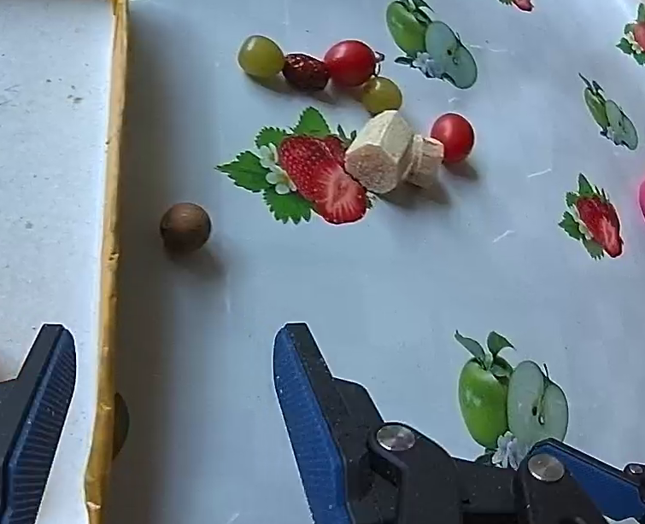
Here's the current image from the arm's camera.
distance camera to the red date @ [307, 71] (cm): 29.0
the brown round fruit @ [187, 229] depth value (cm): 21.4
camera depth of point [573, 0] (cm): 55.2
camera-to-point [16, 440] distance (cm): 7.3
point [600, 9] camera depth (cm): 55.7
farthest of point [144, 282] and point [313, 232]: point [313, 232]
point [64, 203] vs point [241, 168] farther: point [241, 168]
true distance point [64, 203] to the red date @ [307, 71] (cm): 15.9
